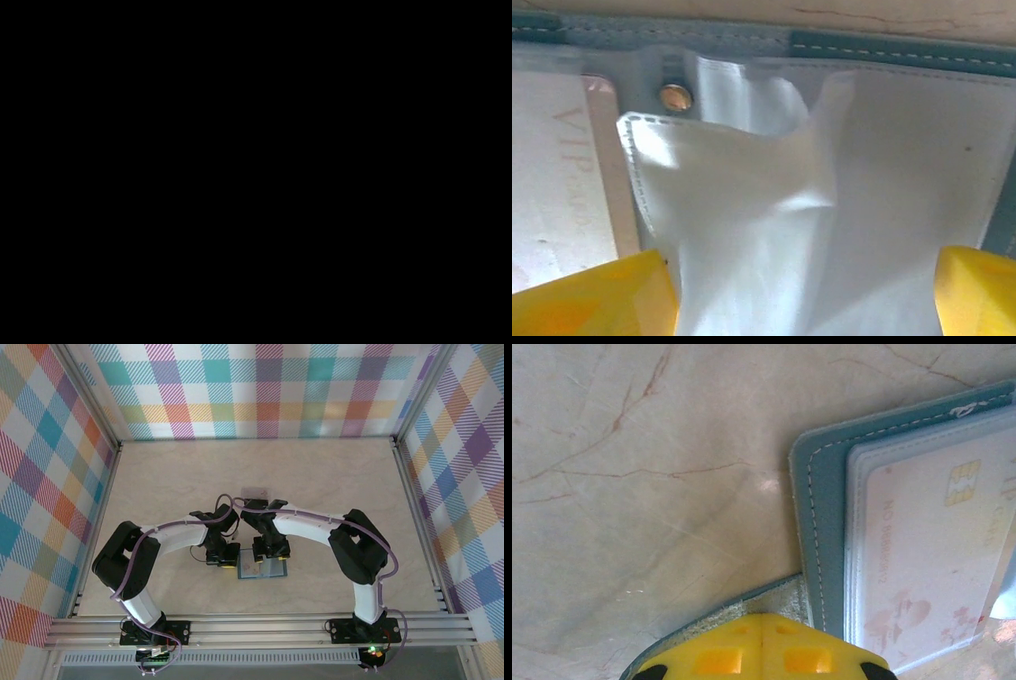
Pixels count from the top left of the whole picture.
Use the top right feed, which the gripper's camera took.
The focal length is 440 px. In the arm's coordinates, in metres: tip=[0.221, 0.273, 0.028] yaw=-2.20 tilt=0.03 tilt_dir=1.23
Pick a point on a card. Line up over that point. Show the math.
Card: at (513, 170)
Where the gripper would land: (807, 248)
Error right in the image: about -0.062 m
Error up in the image: about 0.019 m
Image right, in the arm's axes = (cos(yaw), sin(yaw)) = (cos(-2.20), sin(-2.20)) = (-0.589, -0.808)
Image up, in the arm's axes = (-sin(yaw), cos(yaw)) = (0.808, -0.589)
Move = error right * image right + error up * image up = -0.062 * (-0.589, -0.808) + 0.019 * (0.808, -0.589) = (0.052, 0.039) m
Target = tip + move = (0.221, 0.273) + (0.052, 0.039) = (0.273, 0.312) m
Length of the move = sqrt(0.052^2 + 0.039^2) = 0.065 m
Already lined up (within 0.02 m)? 0.065 >= 0.02, so no
